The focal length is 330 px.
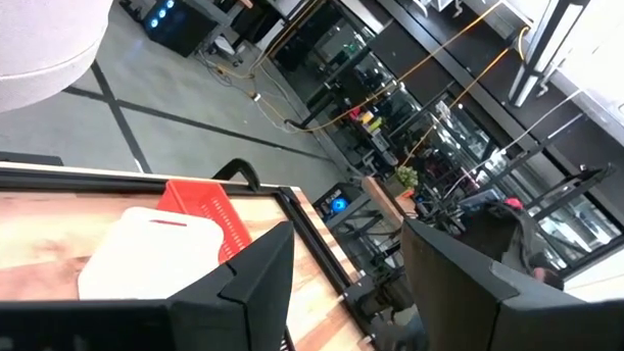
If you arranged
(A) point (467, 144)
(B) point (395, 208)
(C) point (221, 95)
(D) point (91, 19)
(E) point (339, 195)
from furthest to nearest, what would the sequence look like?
(A) point (467, 144)
(C) point (221, 95)
(E) point (339, 195)
(B) point (395, 208)
(D) point (91, 19)

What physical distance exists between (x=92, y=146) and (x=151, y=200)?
56.44 inches

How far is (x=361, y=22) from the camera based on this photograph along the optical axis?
14.398ft

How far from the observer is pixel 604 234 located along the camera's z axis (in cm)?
362.5

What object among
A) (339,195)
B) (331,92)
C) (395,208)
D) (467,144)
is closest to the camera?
(395,208)

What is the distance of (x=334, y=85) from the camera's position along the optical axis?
178.29 inches

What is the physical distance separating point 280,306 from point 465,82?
4.552 metres

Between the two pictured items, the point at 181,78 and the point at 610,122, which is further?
the point at 610,122

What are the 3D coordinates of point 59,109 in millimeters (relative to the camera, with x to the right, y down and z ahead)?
(-1279, -334, 1681)

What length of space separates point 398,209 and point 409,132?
2.330 m

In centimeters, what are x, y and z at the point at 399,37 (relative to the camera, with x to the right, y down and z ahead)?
(113.5, -178.6, 424.9)

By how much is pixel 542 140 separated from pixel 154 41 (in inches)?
168.38

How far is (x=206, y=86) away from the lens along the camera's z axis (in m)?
3.312

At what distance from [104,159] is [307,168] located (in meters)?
2.474

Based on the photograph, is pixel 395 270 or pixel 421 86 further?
pixel 421 86

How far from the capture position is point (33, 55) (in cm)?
11.4

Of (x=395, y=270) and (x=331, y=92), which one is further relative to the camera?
(x=331, y=92)

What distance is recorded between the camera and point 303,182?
356.3 centimetres

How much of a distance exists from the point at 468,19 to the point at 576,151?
1.990 m

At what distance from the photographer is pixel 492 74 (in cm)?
395.9

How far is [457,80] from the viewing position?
4.066 m

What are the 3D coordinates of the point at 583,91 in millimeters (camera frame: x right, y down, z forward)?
(3004, -932, 3581)

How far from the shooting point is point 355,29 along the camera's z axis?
14.494ft
